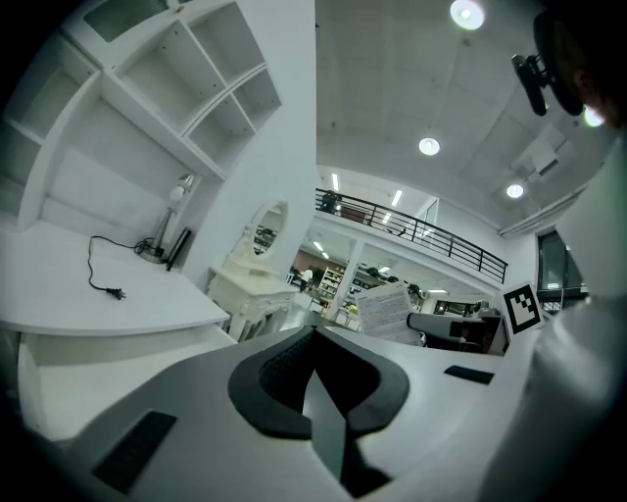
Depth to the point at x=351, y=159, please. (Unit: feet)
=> Around 15 ft.
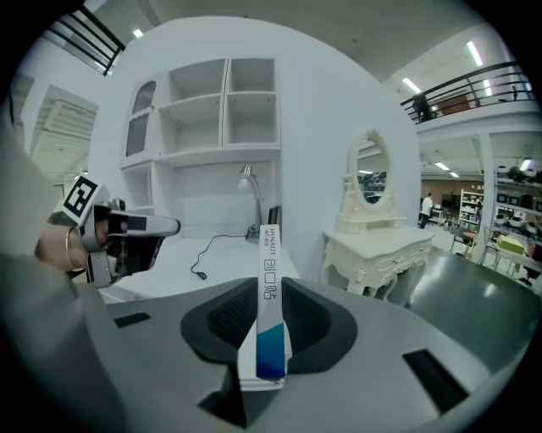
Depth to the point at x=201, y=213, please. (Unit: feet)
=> Around 3 ft.
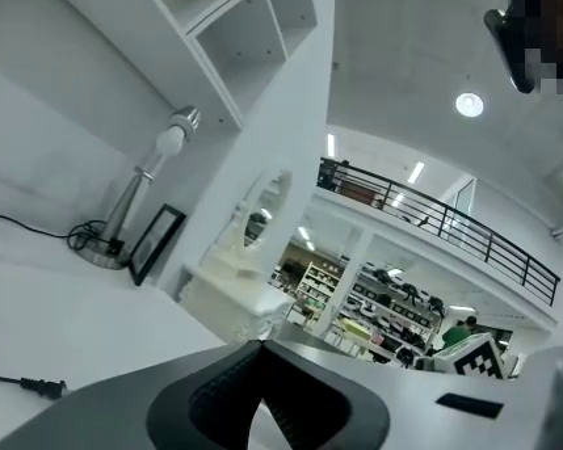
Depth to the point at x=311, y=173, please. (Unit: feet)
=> Around 7 ft.
